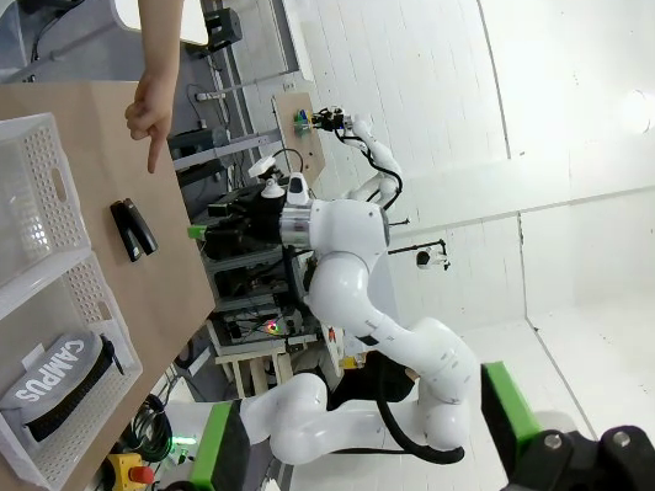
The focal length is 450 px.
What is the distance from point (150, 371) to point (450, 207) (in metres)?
3.648

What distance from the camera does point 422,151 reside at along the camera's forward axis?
3950 millimetres

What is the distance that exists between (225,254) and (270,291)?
36.6 cm

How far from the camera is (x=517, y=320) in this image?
14.148 ft

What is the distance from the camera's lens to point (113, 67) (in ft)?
7.197

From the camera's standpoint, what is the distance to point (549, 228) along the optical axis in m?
3.988

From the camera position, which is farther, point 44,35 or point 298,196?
point 44,35

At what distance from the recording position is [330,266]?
0.740 meters

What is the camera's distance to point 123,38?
2.305 meters

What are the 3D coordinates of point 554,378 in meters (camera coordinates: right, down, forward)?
(1.908, 1.111, 3.319)

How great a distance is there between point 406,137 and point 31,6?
3.194 meters

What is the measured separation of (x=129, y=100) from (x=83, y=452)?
2.353 feet

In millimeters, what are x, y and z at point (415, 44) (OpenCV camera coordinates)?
(754, -1771, 3621)

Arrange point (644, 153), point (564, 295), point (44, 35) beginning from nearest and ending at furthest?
point (44, 35) → point (644, 153) → point (564, 295)

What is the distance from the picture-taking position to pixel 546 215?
12.973ft

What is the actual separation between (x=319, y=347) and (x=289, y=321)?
325mm

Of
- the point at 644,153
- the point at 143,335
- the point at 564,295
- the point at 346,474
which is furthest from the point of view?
the point at 564,295

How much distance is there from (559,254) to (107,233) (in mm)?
4273

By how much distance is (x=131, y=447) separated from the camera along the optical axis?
0.820 m

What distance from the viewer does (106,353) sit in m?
0.564

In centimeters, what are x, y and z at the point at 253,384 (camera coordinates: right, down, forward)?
(-55.4, 101.5, 315.1)

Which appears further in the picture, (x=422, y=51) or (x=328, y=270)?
(x=422, y=51)

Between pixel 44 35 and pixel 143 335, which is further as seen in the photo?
pixel 44 35
